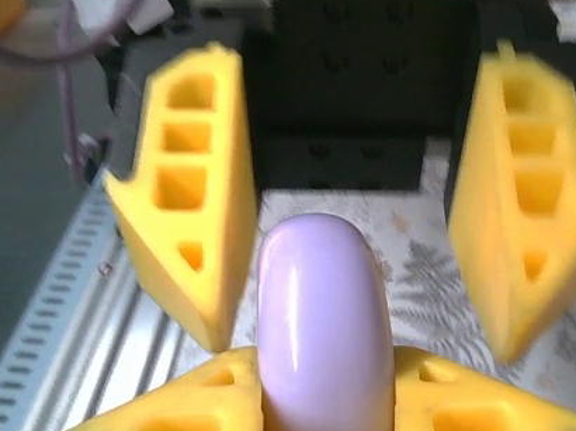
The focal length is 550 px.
Checking the surface at (364, 34) against the surface at (153, 6), the one with less depth is the surface at (364, 34).
The estimated depth of the surface at (100, 131) from the camera is 566mm.
The camera sees the surface at (516, 90) at a depth of 117mm.
The camera is separated from the surface at (92, 334) by 412mm.
The surface at (364, 34) and the surface at (92, 334) sit about 344mm from each other.
